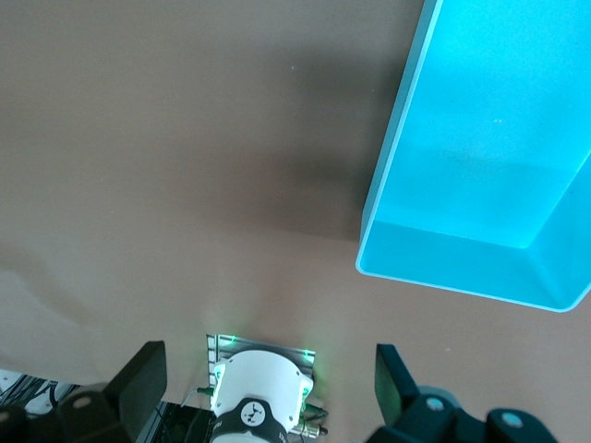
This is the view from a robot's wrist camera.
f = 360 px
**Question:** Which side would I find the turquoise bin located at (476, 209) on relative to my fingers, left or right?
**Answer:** Right

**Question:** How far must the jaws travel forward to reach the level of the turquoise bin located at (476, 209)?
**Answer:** 28.1cm

